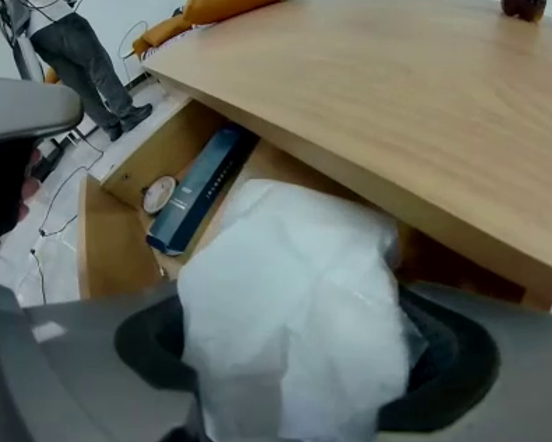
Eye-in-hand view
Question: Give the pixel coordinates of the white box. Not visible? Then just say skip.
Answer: skip

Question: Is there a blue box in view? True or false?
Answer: True

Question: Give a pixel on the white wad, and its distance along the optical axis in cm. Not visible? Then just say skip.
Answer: (x=285, y=293), 6.6 centimeters

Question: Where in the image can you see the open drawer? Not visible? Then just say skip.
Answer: (x=111, y=237)

